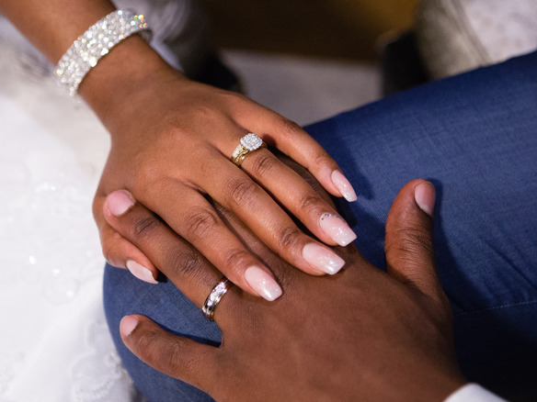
Measured from the camera, the wedding ring @ (215, 297) is 32.1cm away.
As the crow flies, the surface at (20, 81) to the wedding ring @ (215, 297) is 19.9cm.
The range from the camera to the rhinestone bracelet @ (96, 46) is 38.8cm.
From where the picture was taken, the surface at (201, 94) is about 36.6cm away.
Straight-line distance, the surface at (201, 94) to the rhinestone bracelet @ (96, 46): 7.5cm.
The photo places the surface at (20, 81) at a depth of 41.3cm.
For the surface at (455, 253) versus the surface at (415, 323), the deeper object is the surface at (455, 253).
